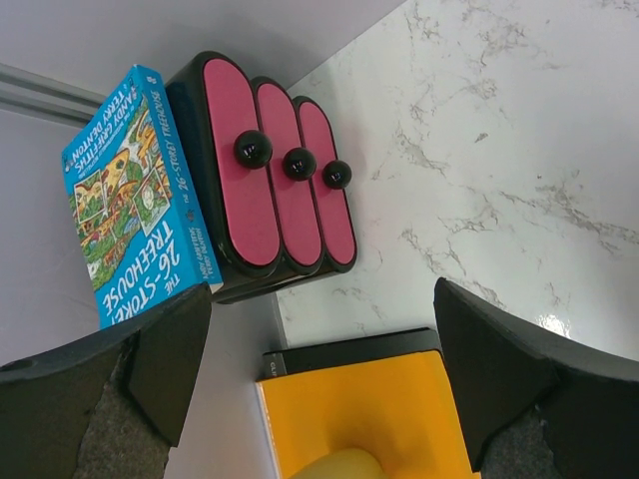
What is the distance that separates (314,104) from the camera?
0.433 m

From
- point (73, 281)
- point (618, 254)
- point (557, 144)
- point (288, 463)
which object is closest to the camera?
point (618, 254)

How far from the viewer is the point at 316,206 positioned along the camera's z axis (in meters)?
0.384

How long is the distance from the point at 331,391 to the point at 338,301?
9.8 cm

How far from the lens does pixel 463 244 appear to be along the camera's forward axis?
0.358 meters

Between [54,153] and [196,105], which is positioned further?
[54,153]

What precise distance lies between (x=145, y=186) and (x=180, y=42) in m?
0.182

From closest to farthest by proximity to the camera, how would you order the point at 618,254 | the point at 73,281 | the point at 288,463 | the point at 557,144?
1. the point at 618,254
2. the point at 557,144
3. the point at 73,281
4. the point at 288,463

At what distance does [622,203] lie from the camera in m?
0.289

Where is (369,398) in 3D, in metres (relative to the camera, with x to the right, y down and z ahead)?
(0.046, 0.162, 0.401)

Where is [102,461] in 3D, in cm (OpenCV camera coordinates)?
(-4.5, 4.4, 7.8)

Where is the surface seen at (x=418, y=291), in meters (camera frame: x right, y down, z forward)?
(0.091, 0.050, 0.383)

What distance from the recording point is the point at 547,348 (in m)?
0.083

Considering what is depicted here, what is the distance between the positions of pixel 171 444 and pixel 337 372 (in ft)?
1.077

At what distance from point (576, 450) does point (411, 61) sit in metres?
0.397

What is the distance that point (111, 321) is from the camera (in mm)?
311

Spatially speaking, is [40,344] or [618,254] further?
[40,344]

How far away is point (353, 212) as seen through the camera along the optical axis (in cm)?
43.1

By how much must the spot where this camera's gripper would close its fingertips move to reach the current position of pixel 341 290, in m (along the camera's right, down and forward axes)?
(0.020, 0.037, 0.287)

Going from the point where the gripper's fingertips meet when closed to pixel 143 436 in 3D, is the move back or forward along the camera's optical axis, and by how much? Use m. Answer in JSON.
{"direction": "back", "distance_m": 0.055}

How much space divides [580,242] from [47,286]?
1.498 feet

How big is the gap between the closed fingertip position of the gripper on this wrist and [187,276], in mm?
144

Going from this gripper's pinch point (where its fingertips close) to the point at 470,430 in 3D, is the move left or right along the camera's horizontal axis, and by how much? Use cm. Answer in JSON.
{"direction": "right", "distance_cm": 4.4}

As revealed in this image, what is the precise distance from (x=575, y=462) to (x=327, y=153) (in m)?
0.385

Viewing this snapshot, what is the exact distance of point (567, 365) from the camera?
7.1cm

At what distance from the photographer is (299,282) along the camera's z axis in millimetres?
431

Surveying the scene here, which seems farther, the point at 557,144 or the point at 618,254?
the point at 557,144
